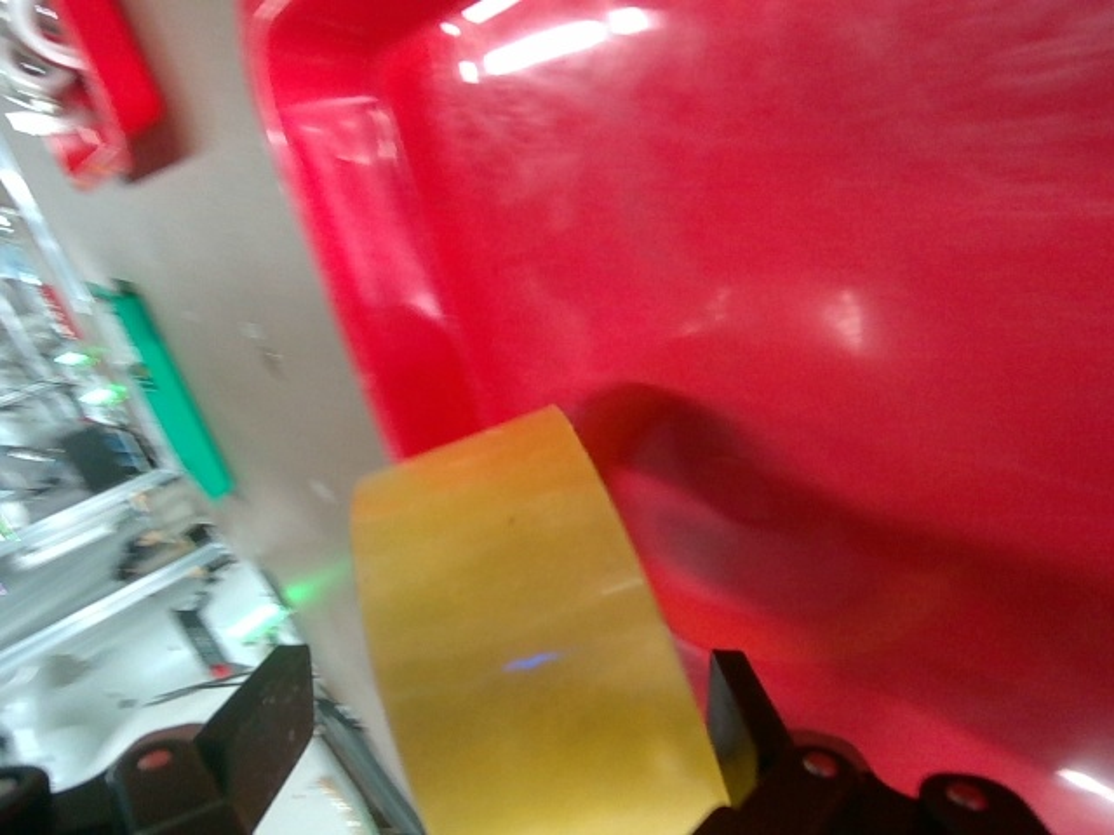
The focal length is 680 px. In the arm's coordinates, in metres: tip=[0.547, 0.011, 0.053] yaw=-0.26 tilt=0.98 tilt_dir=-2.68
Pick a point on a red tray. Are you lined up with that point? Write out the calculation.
Red tray: pixel (791, 244)
Spot straight below the gripper: (664, 546)
Offset right in the picture ≈ 0.017 m
Offset up in the picture ≈ 0.098 m
Picture right, in the arm's axes = (cos(yaw), sin(yaw)) = (cos(-0.26), sin(-0.26)) = (0.966, -0.257)
Picture up, in the arm's axes = (-sin(yaw), cos(yaw)) = (0.257, 0.966)
Move = offset right × picture right + offset up × picture up = 0.017 × (0.966, -0.257) + 0.098 × (0.257, 0.966) = (0.042, 0.090) m
Goal = tip + move = (0.547, 0.011) + (0.042, 0.090) = (0.589, 0.101) m
Distance to move = √(0.042² + 0.090²) = 0.099 m
Lined up (within 0.02 m)? 0.099 ≥ 0.02, so no
